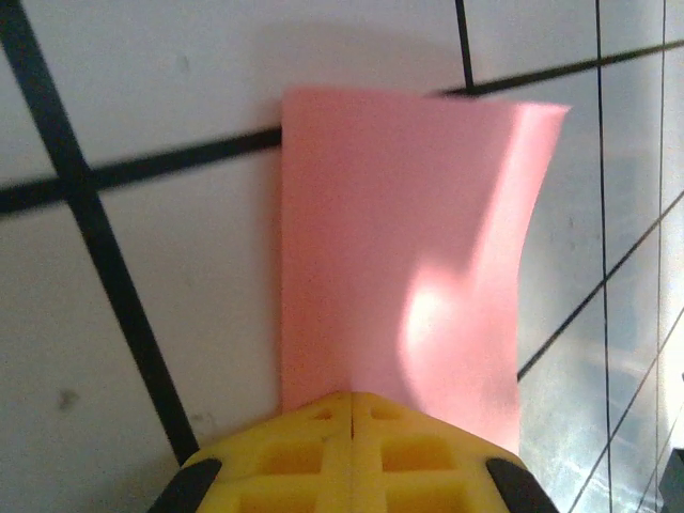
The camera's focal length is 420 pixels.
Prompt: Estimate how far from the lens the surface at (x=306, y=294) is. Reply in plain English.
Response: From the look of it, the surface at (x=306, y=294) is 84 mm from the camera.

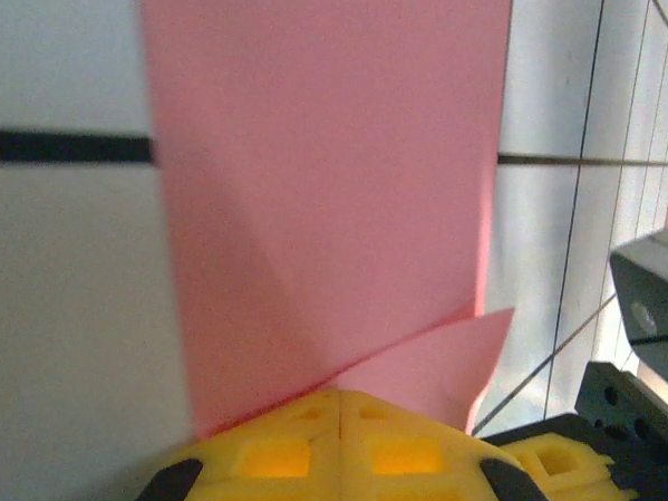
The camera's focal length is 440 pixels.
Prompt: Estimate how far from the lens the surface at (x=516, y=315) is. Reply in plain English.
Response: From the look of it, the surface at (x=516, y=315) is 180 mm from the camera.

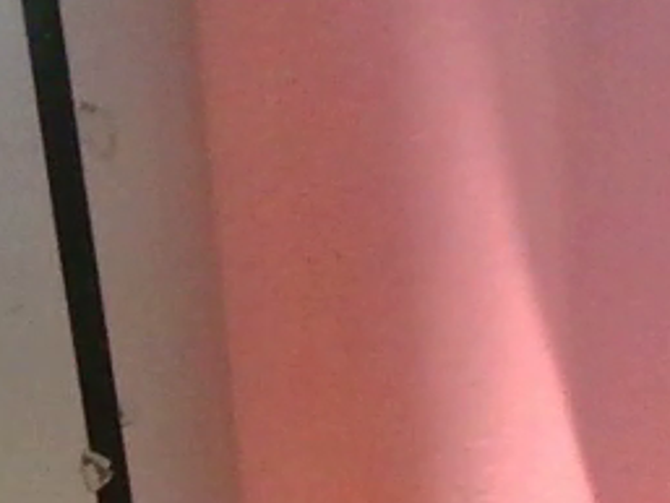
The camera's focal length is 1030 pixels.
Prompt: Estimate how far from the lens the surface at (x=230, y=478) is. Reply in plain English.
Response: From the look of it, the surface at (x=230, y=478) is 117 mm from the camera.

